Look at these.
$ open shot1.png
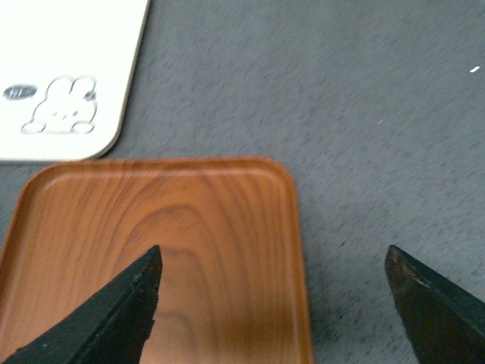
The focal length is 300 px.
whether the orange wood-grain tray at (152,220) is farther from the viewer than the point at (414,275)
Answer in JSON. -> {"value": true}
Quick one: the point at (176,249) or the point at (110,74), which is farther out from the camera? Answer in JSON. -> {"value": "point at (110,74)"}
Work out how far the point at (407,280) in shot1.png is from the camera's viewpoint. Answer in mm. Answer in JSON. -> {"value_mm": 88}
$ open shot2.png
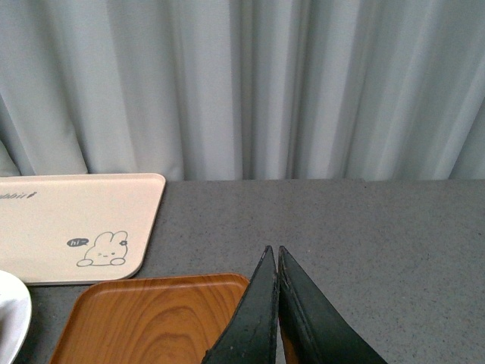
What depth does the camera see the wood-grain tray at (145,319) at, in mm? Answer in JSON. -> {"value_mm": 358}
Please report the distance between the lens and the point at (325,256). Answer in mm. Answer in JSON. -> {"value_mm": 449}
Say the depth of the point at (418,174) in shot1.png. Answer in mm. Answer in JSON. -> {"value_mm": 259}
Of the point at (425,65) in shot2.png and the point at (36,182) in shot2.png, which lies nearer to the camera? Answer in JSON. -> {"value": "point at (425,65) in shot2.png"}
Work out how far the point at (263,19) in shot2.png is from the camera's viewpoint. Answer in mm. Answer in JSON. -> {"value_mm": 495}
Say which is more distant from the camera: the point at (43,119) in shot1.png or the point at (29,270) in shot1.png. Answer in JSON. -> {"value": "point at (43,119) in shot1.png"}
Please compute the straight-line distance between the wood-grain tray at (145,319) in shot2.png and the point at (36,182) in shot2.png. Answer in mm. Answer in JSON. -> {"value_mm": 425}
